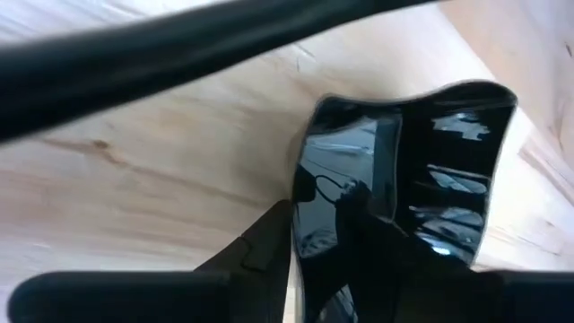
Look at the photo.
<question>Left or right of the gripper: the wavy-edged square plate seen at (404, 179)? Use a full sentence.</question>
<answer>The wavy-edged square plate seen at (404, 179) is positioned to the gripper's right.</answer>
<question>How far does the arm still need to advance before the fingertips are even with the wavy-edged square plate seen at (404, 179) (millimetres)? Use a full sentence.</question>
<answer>Ignoring sideways offset, the wavy-edged square plate seen at (404, 179) is ahead of the fingertips along the gripper's axis by 12 millimetres.</answer>
